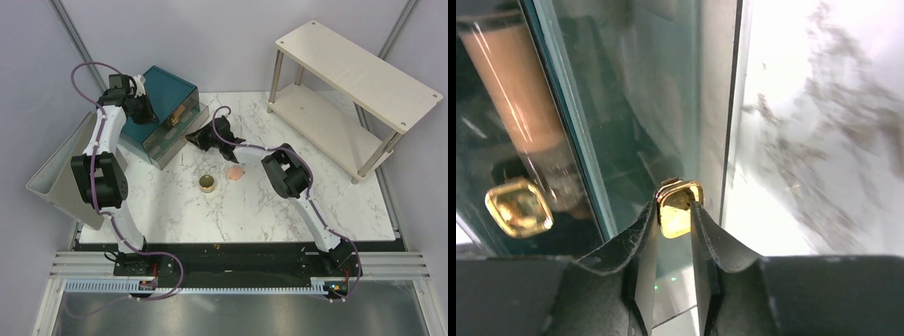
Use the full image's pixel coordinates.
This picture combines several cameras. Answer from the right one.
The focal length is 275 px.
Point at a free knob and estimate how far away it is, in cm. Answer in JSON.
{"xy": [519, 206], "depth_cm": 14.9}
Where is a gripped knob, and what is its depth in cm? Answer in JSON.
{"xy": [680, 199], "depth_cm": 14.0}
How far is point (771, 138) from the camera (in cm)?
12.8
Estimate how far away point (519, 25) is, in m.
0.121
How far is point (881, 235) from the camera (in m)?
0.090
